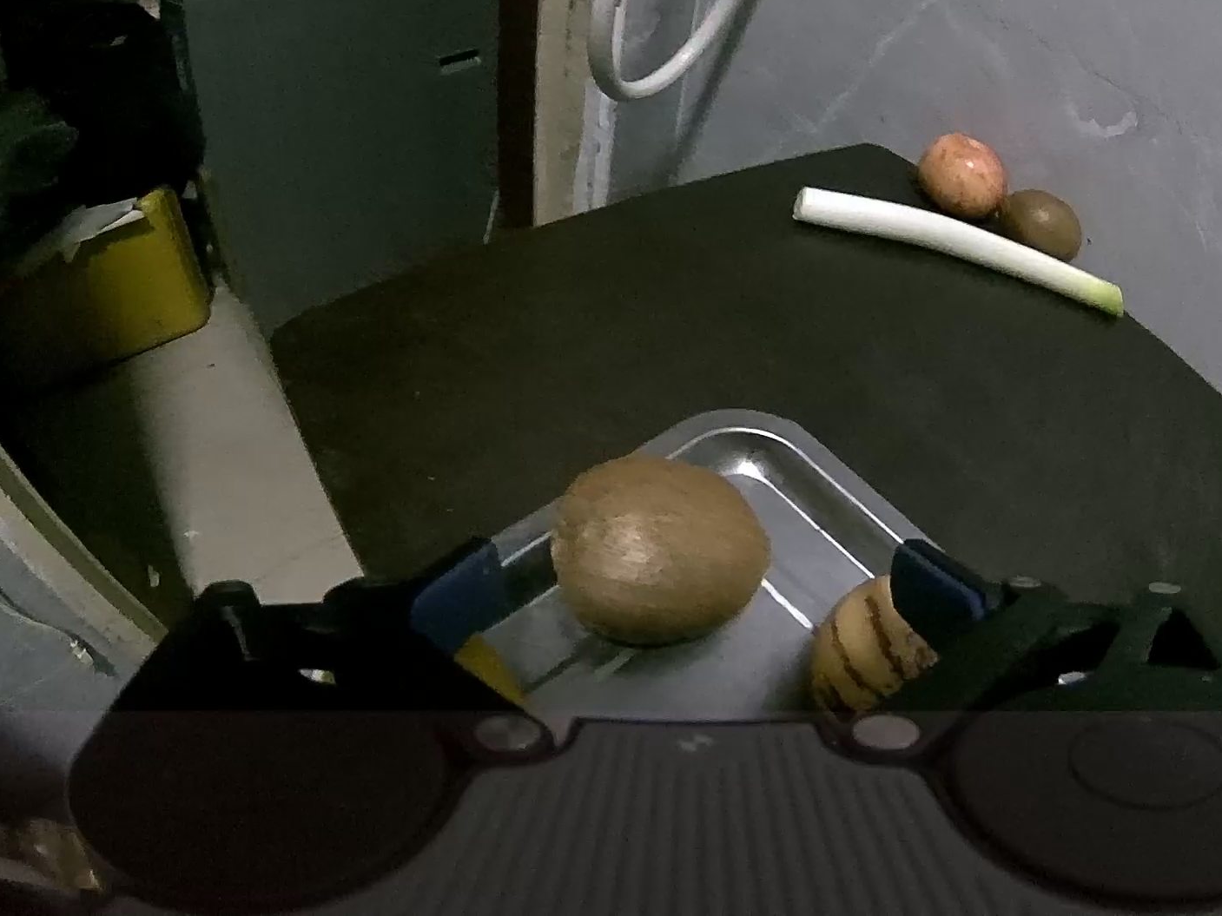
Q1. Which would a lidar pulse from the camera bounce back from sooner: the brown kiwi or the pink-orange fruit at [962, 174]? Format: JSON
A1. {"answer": "the brown kiwi"}

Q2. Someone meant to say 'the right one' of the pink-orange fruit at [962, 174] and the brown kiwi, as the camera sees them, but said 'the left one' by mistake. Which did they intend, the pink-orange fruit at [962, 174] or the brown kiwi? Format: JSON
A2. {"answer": "the pink-orange fruit"}

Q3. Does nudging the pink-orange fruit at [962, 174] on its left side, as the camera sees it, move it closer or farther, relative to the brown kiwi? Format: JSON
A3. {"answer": "farther"}

